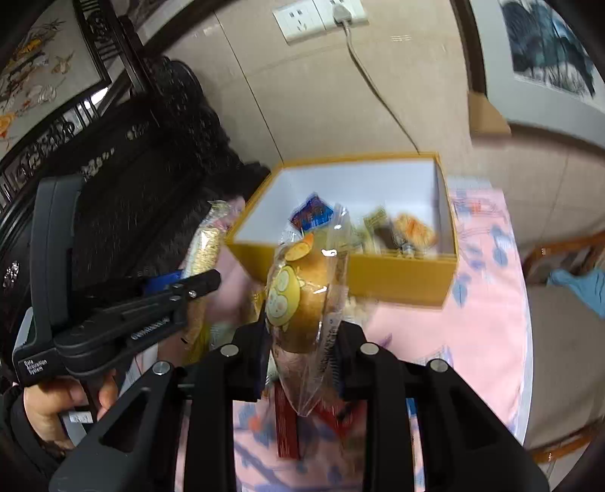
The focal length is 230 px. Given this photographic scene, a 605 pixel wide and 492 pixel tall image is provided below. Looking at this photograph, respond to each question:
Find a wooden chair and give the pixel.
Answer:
[563, 257]

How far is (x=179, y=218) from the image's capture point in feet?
1.719

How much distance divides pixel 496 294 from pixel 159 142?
2.464ft

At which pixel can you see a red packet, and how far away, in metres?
[287,427], 0.227 metres

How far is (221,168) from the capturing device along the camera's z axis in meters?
0.561

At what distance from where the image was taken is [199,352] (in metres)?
0.340

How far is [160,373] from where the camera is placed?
6.0cm

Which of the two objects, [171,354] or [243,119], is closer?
[171,354]

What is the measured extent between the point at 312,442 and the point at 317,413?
0.045m

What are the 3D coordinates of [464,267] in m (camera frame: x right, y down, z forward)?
(0.261, 0.031, 0.302)

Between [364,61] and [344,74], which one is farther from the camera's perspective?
[344,74]

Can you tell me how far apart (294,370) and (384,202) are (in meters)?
0.421

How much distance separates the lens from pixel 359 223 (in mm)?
441

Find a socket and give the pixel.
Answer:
(318, 16)

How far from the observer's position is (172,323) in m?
0.108

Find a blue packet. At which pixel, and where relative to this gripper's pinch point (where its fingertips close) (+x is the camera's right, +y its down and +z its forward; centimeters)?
(309, 214), offset (1.8, -10.3, 32.7)

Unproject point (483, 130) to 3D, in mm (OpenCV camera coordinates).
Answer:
(352, -225, 300)

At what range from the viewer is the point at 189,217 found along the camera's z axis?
0.540 meters

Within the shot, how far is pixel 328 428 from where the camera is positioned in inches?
8.82

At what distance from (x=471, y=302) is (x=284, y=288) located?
0.312 m

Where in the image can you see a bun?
(298, 298)

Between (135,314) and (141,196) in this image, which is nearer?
(135,314)
